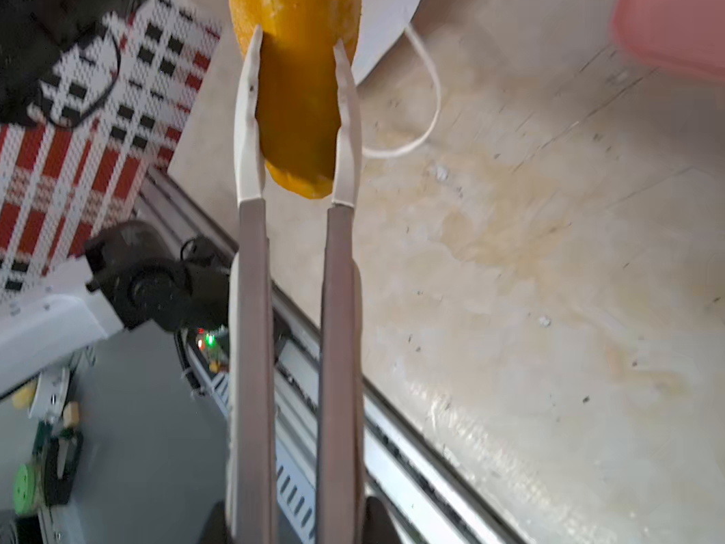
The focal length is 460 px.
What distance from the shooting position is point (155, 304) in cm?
38.3

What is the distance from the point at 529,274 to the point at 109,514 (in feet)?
1.944

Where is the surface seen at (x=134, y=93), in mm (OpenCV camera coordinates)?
(-327, -241, 613)

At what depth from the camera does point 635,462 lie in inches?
10.39

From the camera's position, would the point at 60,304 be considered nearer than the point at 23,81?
No

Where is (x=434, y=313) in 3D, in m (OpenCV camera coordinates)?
(0.048, 0.028, 0.345)

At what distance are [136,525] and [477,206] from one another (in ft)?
1.705

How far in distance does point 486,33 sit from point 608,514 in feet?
0.990

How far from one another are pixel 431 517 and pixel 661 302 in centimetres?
18.3

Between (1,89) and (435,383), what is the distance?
330 mm

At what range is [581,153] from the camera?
1.002 feet

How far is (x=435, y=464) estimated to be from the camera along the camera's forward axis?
1.070 feet

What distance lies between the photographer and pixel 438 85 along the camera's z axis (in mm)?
376

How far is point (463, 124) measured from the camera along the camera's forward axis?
35.7 cm

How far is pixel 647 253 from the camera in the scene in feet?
0.909

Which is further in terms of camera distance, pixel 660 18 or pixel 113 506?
pixel 113 506

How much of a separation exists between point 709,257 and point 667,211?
1.15 inches

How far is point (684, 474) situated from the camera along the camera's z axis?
9.93 inches

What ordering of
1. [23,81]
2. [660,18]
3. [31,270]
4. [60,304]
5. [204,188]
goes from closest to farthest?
[23,81]
[660,18]
[60,304]
[204,188]
[31,270]

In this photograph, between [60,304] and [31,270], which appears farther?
[31,270]

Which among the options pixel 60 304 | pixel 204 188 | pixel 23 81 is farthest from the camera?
pixel 204 188

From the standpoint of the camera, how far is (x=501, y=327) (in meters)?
0.316

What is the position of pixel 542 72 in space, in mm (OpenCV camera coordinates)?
(115, -124, 329)
